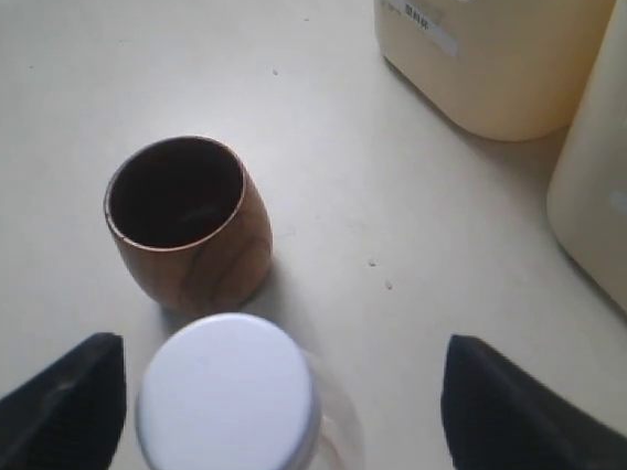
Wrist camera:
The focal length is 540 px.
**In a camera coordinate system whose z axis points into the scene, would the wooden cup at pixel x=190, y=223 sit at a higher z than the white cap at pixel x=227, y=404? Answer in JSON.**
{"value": "yes"}

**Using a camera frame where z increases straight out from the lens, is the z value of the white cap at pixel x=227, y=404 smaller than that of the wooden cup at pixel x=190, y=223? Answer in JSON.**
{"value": "yes"}

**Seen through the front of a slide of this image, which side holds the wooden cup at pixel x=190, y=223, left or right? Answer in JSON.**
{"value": "left"}

